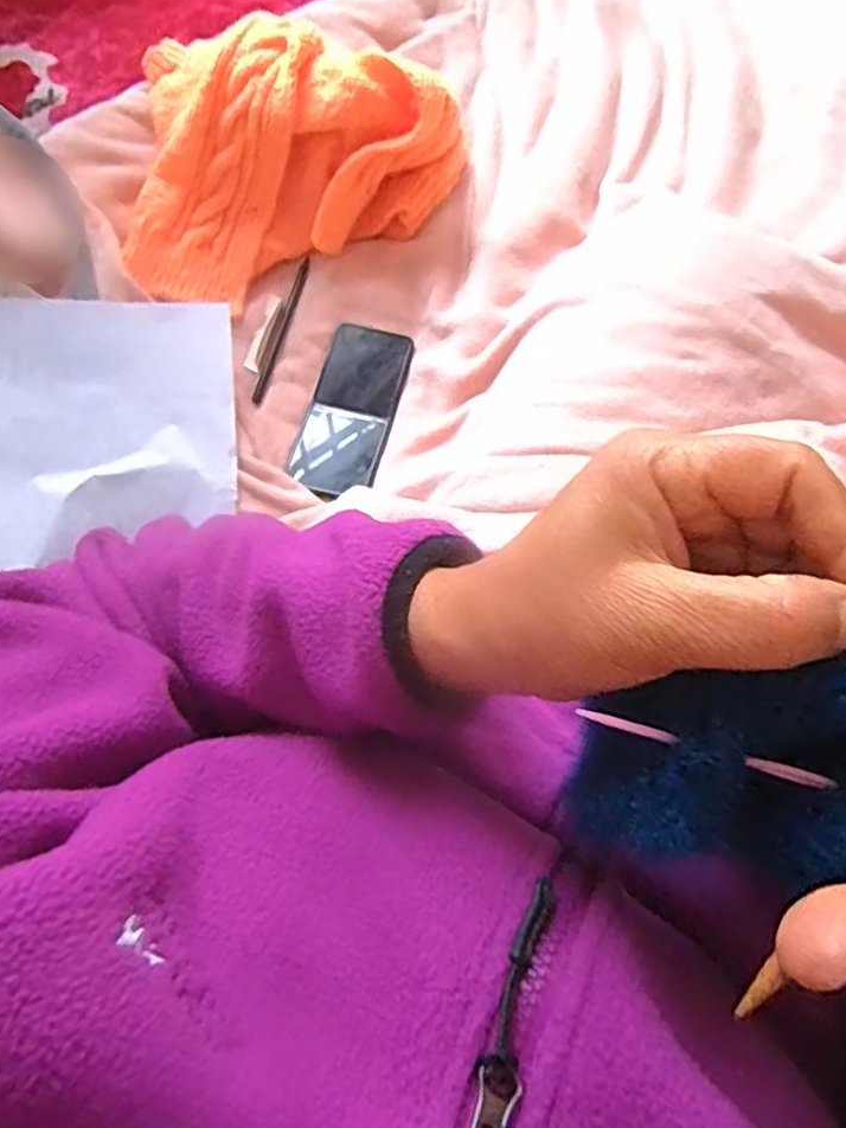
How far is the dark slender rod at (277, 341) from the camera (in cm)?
64.9
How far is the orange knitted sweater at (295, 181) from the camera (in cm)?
64.6
